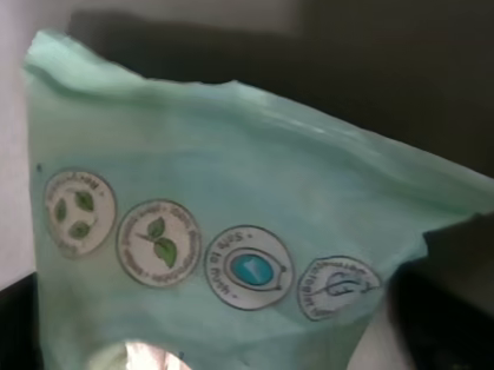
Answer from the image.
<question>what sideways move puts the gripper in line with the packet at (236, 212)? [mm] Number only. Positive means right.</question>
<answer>+3</answer>
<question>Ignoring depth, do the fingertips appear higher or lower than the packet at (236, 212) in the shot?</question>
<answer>lower</answer>
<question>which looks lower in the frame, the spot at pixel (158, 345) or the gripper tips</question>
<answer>the spot at pixel (158, 345)</answer>
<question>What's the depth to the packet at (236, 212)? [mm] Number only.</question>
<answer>67</answer>
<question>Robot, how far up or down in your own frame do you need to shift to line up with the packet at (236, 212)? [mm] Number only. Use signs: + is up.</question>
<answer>+34</answer>
